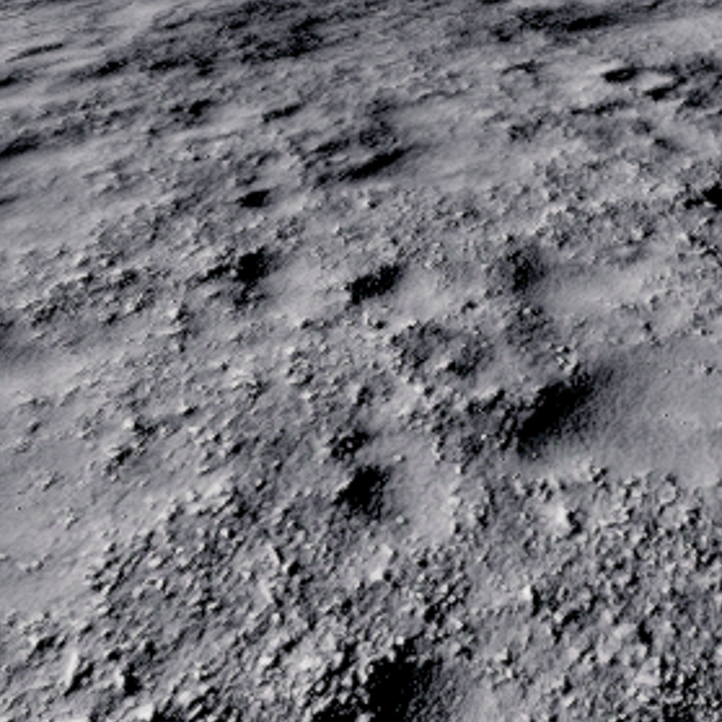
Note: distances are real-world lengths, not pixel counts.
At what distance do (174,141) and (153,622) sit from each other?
6518 millimetres

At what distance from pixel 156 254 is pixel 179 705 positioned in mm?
4325

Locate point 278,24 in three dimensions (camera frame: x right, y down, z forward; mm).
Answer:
(-1284, -4980, 13122)

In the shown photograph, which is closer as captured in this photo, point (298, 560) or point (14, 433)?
point (298, 560)

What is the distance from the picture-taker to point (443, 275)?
6525mm

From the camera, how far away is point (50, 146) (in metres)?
9.14

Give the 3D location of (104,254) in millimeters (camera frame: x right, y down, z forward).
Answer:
(-2148, -854, 6966)

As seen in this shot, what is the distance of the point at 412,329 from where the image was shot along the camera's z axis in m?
5.89

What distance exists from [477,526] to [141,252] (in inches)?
159

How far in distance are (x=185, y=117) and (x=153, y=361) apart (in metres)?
5.00

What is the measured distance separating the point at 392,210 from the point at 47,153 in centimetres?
396

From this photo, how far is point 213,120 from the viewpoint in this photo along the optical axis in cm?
966

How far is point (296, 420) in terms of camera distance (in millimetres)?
5053

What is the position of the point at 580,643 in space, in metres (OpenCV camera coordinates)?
(1.00, 1.29, 3.69)

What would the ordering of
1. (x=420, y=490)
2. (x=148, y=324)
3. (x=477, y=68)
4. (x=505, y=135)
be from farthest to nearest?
(x=477, y=68) → (x=505, y=135) → (x=148, y=324) → (x=420, y=490)

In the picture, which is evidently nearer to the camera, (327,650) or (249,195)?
(327,650)

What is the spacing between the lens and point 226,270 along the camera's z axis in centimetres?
668

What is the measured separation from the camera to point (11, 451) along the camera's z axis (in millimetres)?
4852

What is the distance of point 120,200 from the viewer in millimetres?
7886

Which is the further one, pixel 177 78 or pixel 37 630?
pixel 177 78

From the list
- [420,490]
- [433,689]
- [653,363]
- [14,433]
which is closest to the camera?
[433,689]

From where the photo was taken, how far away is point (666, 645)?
12.1ft

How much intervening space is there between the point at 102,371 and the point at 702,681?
4.03 metres
